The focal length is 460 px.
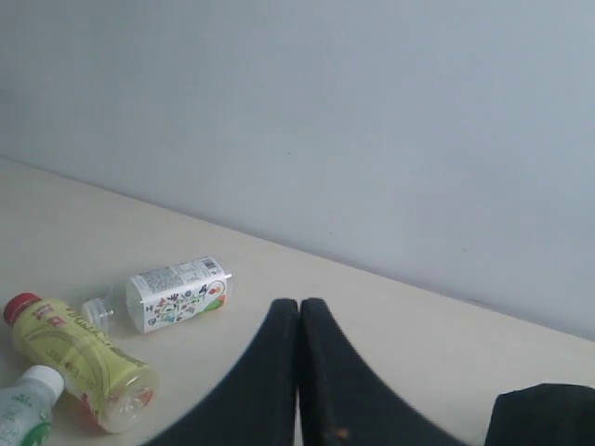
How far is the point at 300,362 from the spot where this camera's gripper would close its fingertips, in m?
0.021

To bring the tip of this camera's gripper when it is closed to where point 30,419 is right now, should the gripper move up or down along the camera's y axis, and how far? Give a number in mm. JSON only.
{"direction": "down", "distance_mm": 150}

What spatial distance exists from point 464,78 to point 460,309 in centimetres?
34.8

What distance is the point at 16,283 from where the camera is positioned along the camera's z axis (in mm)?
620

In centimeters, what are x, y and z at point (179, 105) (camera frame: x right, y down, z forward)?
(-19.4, -16.6, 76.8)

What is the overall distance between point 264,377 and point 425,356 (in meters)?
0.587

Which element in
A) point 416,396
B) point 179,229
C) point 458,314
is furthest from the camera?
point 179,229

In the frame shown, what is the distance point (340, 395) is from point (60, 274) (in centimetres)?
67.3

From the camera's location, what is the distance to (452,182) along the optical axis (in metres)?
0.674

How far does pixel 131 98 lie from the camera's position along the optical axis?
79.6cm

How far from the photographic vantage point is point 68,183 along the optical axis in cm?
89.7

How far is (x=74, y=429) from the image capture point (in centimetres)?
44.7

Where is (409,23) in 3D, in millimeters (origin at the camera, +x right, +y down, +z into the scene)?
(148, -237, 603)

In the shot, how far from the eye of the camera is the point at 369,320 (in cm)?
66.0

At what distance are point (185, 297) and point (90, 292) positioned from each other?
0.150 meters

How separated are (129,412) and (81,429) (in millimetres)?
50

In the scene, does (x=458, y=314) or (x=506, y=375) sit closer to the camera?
(x=506, y=375)

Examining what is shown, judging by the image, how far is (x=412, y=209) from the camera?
71.2 cm

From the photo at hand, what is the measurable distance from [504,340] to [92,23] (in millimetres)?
809

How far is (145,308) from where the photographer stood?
543mm

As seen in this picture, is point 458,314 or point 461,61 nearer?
point 461,61

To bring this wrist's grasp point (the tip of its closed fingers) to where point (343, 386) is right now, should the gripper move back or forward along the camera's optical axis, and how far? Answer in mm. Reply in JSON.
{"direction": "back", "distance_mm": 43}

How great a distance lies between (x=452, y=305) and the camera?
724mm

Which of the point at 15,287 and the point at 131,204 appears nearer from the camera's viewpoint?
the point at 15,287

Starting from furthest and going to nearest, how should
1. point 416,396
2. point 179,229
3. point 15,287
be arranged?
point 179,229
point 15,287
point 416,396

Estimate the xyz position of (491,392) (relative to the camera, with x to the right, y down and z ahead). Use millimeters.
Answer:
(242, 233, 573)

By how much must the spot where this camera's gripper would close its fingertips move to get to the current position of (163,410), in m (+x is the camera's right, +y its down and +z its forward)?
(-0.138, 0.182, 0.360)
